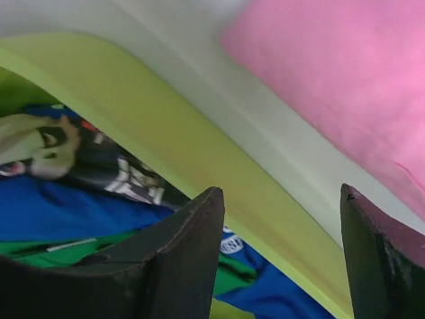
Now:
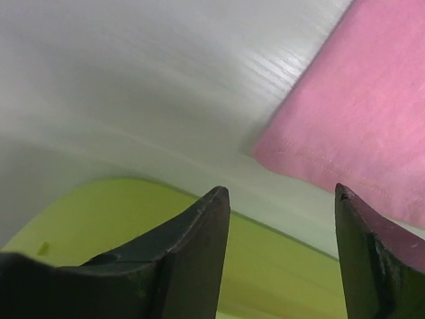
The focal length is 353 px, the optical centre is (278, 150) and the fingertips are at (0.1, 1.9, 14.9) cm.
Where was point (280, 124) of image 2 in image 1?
[248, 14]
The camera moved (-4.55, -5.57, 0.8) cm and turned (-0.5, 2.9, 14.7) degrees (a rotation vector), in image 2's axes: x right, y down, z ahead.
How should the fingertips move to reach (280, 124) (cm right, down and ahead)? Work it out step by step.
Same point in image 1: (248, 14)
Lens distortion: small
Without the rotation = (248, 14) rotated by (0.5, -2.9, -14.7) degrees = (196, 24)
Parallax in y = 24 − 124 = -100 px
Pixels from centre = 24 − 150 = -126 px
Depth = (focal length × move down − pixels from centre × move ahead) ÷ parallax = (353 × (-5.57) − (-126) × 0.8) ÷ (-100) = (-1966.21 − (-100.8)) ÷ (-100) = -1865.41 ÷ (-100) = 18.7 cm
Right of the camera = (x − centre x) × depth ÷ focal length = (280 − 278) × 18.7 ÷ 353 = 0.1 cm
Down from the camera = (y − centre y) × depth ÷ focal length = (124 − 150) × 18.7 ÷ 353 = -1.4 cm
Offset = (right, down, depth) − fingertips = (0.1, -1.4, 18.7) − (0.1, 1.9, 14.9) = (0.0, -3.3, 3.8) cm
Between the fingers? no
